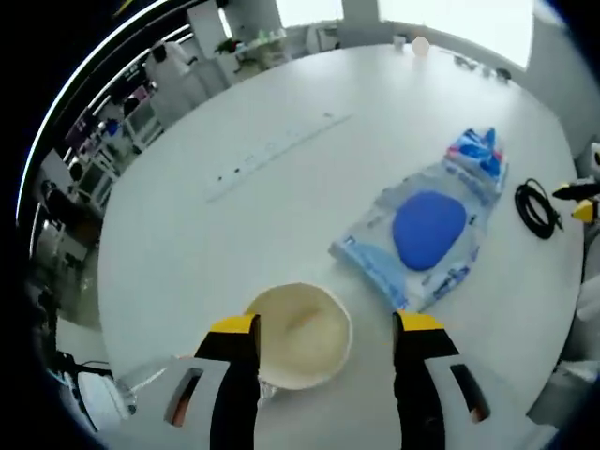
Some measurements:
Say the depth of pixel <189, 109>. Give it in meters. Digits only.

0.742

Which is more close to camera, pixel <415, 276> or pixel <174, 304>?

pixel <415, 276>

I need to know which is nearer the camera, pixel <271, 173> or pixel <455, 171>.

pixel <455, 171>

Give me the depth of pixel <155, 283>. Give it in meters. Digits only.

0.228

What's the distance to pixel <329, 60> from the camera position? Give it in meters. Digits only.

0.581

